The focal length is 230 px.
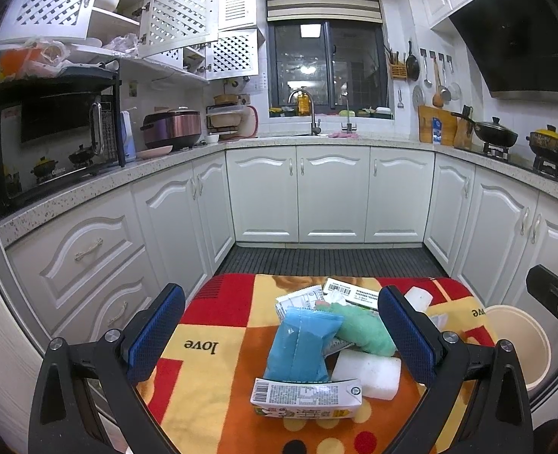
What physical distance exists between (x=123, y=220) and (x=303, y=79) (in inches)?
73.41

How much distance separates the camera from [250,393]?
24.9cm

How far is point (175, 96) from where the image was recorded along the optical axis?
4.688 ft

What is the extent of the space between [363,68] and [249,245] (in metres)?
1.827

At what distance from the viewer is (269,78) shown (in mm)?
1710

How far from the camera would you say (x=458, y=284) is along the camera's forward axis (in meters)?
0.400

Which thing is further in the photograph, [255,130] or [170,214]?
[255,130]

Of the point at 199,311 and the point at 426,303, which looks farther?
the point at 199,311

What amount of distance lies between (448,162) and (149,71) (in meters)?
1.720

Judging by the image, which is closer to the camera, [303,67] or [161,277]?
[161,277]

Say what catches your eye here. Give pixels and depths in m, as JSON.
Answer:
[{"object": "white foam block", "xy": [366, 373], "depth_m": 0.234}, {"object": "barcode box", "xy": [351, 293], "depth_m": 0.358}]

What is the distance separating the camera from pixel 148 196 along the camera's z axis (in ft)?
2.331

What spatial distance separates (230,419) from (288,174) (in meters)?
1.350

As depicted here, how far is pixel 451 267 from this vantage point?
1.064 meters

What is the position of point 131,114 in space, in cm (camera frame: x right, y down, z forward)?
(-84.7, -63.6, 103.3)

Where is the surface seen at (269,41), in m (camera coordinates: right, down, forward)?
(-0.090, -1.654, 1.604)

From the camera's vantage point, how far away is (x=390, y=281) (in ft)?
1.460

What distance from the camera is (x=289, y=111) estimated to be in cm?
178.1
